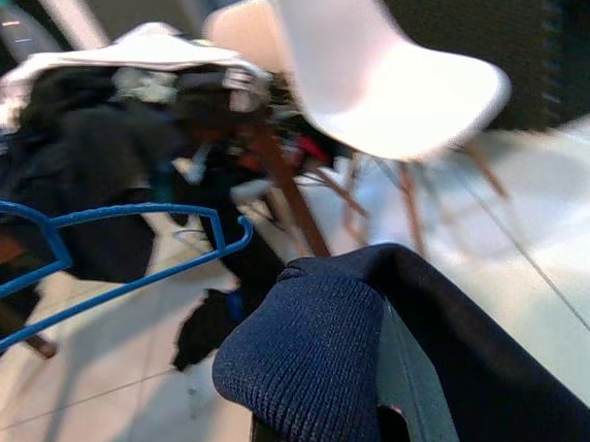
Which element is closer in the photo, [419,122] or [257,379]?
[257,379]

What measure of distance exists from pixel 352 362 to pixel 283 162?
0.777m

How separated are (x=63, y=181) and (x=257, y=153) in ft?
1.108

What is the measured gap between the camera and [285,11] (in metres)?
1.077

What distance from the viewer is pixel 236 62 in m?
0.730

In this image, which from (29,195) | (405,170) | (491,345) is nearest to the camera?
(491,345)

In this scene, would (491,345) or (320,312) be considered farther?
(491,345)

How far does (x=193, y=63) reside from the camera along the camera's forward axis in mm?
740

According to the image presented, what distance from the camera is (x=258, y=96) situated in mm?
745

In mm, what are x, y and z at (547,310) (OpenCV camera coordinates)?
(562, 200, 921)

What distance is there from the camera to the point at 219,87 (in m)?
0.705

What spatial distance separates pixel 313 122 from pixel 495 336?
39.64 inches

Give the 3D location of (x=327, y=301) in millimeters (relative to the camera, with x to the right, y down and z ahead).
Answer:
(6, 15, 79)

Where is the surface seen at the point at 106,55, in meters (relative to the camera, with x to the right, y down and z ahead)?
(-0.340, -0.300, 0.758)

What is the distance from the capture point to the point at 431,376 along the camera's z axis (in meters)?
0.079

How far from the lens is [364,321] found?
0.256ft

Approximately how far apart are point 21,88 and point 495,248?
110.2 cm

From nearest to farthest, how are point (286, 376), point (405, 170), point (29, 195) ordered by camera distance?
point (286, 376) < point (29, 195) < point (405, 170)

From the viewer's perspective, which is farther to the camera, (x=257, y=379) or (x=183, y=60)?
(x=183, y=60)

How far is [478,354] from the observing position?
0.354 feet

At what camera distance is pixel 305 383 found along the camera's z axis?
0.063 metres

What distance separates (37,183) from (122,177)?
12.4 centimetres

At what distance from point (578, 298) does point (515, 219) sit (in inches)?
11.24
